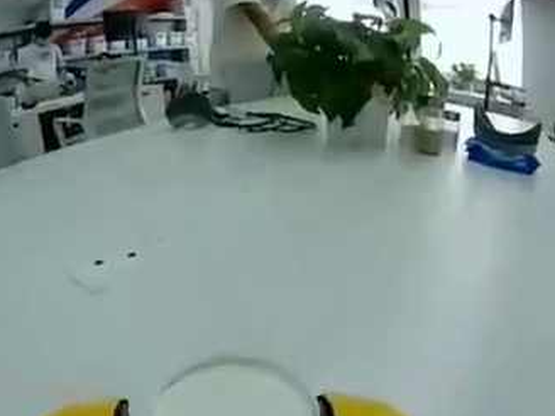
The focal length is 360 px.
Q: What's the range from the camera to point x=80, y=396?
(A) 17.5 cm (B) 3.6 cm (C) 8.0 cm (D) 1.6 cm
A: A
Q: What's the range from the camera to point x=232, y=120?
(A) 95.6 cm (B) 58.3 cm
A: A
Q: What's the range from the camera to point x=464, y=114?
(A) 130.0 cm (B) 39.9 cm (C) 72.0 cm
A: A
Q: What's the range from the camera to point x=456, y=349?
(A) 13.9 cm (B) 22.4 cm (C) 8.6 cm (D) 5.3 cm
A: B
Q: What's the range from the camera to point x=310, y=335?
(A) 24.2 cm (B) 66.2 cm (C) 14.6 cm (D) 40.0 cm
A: A
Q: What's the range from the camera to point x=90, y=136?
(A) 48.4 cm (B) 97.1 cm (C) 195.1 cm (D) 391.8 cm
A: C
